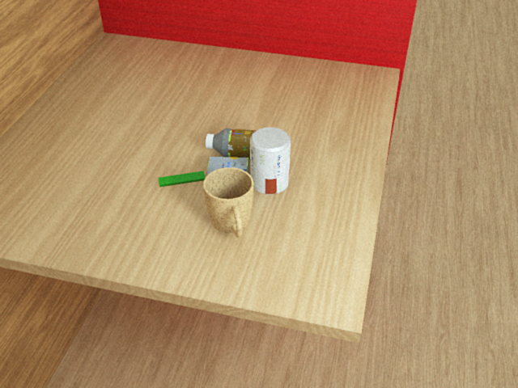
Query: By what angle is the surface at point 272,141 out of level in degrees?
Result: 0 deg
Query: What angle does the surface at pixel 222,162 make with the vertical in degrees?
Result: 90 deg
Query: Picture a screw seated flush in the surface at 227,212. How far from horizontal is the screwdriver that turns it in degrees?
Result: 4 deg
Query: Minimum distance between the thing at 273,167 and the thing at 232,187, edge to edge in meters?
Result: 0.044m
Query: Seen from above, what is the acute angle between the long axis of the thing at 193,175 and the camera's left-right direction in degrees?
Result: 13 deg
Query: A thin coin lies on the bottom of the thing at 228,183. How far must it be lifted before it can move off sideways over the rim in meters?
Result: 0.084m
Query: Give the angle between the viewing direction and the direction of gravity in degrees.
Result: 48 deg
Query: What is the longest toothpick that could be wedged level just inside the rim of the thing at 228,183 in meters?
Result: 0.080m
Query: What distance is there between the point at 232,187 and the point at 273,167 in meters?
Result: 0.082m
